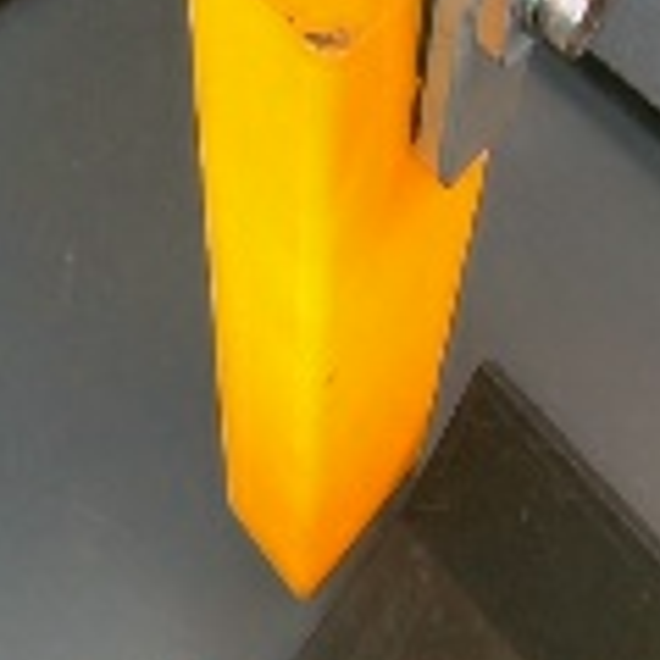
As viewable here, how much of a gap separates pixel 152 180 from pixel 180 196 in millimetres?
11

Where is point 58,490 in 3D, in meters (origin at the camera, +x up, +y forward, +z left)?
(-0.033, 0.244, 0.075)

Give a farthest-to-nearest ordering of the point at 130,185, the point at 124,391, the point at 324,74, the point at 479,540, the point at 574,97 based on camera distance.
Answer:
the point at 574,97 → the point at 130,185 → the point at 124,391 → the point at 479,540 → the point at 324,74

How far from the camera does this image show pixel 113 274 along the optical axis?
273mm

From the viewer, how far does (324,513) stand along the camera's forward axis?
0.216 meters

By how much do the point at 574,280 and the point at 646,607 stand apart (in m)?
0.095

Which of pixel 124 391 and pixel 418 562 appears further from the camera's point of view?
pixel 124 391

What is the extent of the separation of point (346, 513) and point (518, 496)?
44mm

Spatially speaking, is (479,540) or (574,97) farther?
(574,97)

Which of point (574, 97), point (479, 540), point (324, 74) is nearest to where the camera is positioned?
point (324, 74)

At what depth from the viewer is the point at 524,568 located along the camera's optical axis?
22.4 cm

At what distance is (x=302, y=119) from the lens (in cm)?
13.2

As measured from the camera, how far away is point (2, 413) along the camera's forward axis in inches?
9.92

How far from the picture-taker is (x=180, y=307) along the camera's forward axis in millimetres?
269

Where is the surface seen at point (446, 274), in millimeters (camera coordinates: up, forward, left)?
(10, 199, -27)

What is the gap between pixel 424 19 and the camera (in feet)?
0.437

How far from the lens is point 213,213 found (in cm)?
17.4

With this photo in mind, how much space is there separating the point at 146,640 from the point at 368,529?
6.2cm

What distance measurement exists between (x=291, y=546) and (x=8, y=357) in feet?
0.328

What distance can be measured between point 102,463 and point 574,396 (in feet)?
0.458

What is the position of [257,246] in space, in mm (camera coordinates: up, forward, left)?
(12, 165, 14)

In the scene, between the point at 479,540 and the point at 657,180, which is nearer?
the point at 479,540

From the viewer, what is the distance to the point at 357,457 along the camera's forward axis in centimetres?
21.8
